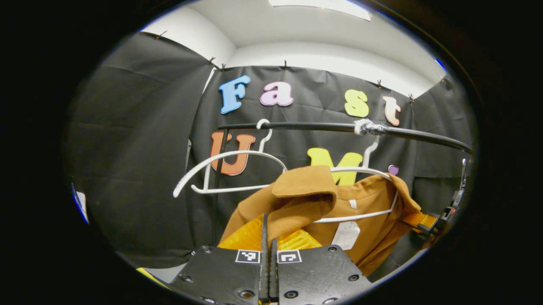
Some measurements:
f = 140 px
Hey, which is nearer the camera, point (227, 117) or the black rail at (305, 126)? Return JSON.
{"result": "black rail at (305, 126)"}
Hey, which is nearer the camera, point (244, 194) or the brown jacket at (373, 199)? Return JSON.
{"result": "brown jacket at (373, 199)"}
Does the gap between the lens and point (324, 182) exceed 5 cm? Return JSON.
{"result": true}
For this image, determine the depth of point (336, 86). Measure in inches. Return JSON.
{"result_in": 28.2}
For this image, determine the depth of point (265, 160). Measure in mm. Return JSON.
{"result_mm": 754}
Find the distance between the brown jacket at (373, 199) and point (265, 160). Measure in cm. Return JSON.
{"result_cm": 61.5}
